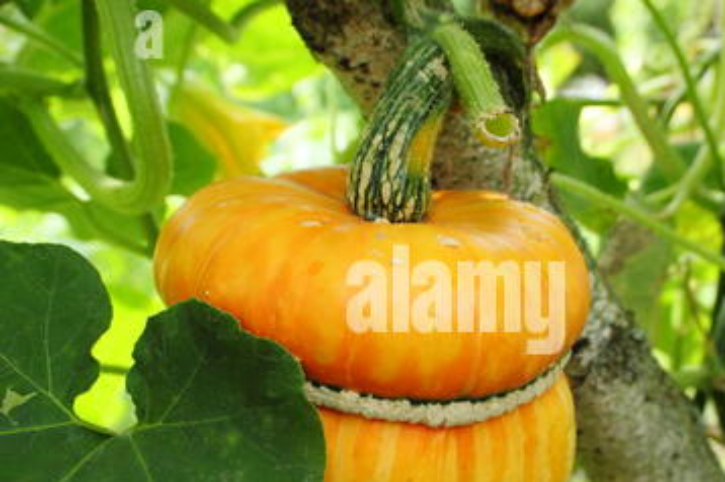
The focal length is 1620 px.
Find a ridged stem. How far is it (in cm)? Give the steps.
Pixel: (401, 138)
Opposite edges: (377, 219), (432, 41)
Apparent size = sqrt((432 - 377)^2 + (219 - 41)^2) = 186 px
Physical size ≈ 6.9 cm
Depth = focal length * physical size / apparent size = 1620 * 6.9 / 186 = 60.1 cm
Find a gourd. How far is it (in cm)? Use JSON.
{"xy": [401, 379], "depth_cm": 55.9}
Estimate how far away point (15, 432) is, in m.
0.56
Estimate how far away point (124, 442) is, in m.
0.56
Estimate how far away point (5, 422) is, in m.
0.56
